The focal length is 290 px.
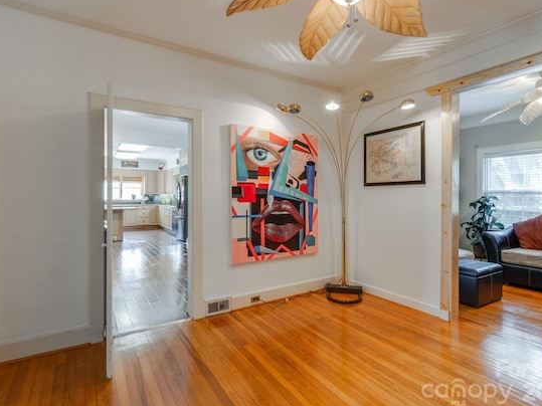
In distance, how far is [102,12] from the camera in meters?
2.34

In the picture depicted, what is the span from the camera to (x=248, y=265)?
10.7 feet

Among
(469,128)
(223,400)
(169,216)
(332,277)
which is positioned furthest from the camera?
(169,216)

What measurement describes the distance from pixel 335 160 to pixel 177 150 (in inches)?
259

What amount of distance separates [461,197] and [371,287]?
128 inches

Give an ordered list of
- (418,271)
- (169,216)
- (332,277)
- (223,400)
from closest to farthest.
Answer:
(223,400) < (418,271) < (332,277) < (169,216)

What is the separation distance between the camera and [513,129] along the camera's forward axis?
4.78 metres

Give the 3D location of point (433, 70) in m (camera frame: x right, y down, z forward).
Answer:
(1.68, -1.36, 2.97)

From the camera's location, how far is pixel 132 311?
312 centimetres

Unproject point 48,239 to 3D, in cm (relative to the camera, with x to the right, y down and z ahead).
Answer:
(-175, 29, 234)

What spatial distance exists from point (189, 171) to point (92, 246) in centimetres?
108

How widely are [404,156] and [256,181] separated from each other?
1683mm

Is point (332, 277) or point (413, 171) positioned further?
point (332, 277)

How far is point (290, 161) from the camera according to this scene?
350cm

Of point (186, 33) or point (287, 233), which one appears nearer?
point (186, 33)

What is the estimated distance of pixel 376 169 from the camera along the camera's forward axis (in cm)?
355

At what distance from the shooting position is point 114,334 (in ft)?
8.53

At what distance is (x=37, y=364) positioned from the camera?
85.9 inches

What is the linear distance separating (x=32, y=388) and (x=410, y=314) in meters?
3.20

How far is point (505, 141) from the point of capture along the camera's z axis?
16.0ft

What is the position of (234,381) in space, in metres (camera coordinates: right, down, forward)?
(-0.24, 1.18, 1.93)

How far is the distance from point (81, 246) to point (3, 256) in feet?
1.60

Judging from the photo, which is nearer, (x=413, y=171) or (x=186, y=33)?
(x=186, y=33)
